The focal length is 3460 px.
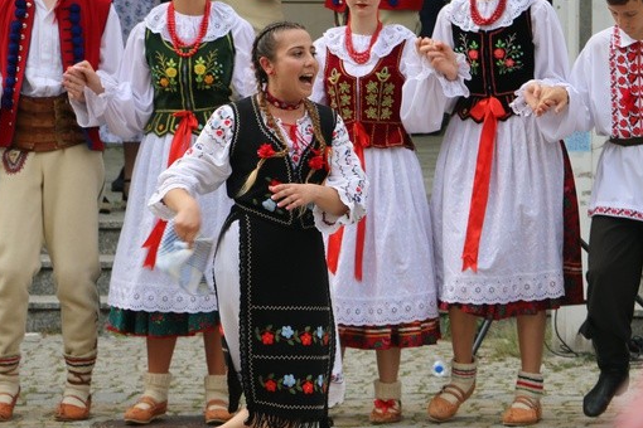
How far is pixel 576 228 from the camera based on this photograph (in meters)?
15.6

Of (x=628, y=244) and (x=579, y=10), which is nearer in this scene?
(x=628, y=244)

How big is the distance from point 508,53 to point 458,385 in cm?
155

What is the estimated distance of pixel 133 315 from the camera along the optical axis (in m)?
15.5

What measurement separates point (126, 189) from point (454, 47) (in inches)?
232

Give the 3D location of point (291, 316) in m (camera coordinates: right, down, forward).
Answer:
(-0.10, 0.36, 12.02)

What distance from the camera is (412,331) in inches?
606

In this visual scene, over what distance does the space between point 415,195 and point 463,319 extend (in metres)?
0.60

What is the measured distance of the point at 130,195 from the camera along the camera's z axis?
15.6 m

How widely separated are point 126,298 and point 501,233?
5.61 ft

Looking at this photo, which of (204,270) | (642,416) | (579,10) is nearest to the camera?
(642,416)

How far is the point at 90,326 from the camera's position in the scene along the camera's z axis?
620 inches

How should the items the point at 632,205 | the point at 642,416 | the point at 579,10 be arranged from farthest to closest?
the point at 579,10 → the point at 632,205 → the point at 642,416

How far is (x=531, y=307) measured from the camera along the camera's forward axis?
50.1 ft

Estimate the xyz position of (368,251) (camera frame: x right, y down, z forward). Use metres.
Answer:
(0.21, 0.17, 15.43)

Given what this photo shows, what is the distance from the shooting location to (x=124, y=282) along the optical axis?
51.1 ft

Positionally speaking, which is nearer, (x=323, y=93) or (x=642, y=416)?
(x=642, y=416)

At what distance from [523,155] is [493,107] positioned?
0.25 meters

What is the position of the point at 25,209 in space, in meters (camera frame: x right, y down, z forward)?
(-1.33, -0.02, 15.61)

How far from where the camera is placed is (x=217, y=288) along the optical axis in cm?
1219

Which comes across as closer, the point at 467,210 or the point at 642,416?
the point at 642,416

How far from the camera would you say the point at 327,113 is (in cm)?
1241

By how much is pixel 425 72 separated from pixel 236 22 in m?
1.06
